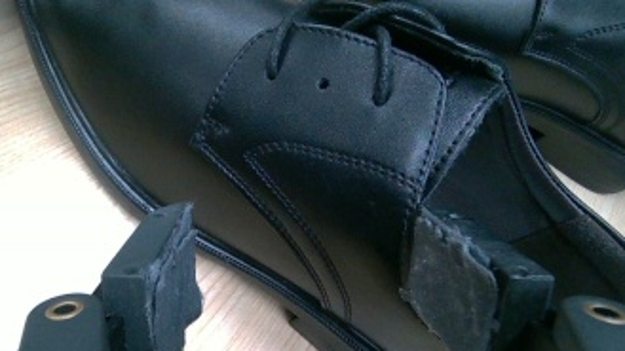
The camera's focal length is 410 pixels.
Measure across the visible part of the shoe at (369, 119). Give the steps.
Real size ≈ 10.4 cm
Endpoints: (250, 272), (439, 30)
Apparent size = √((439 - 250)² + (272 - 30)²) = 307 px
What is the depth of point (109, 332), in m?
0.07
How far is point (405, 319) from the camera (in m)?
0.12
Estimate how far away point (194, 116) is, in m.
0.14
